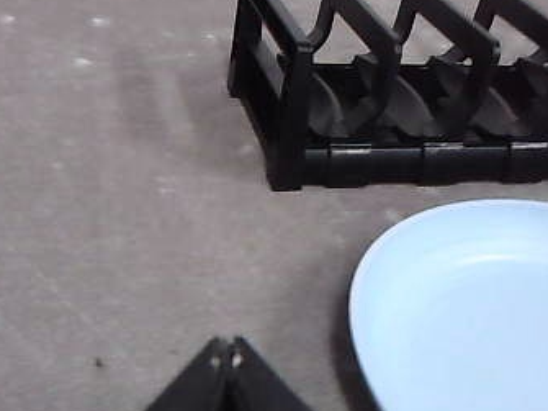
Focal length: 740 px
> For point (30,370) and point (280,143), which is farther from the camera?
point (280,143)
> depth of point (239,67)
0.452 m
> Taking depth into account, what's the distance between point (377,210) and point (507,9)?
0.164 m
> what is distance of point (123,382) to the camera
0.261 m
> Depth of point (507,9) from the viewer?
0.453 m
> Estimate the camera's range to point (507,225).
0.348 m
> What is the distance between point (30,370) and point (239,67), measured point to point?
0.249 m
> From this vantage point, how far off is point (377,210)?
0.380 m
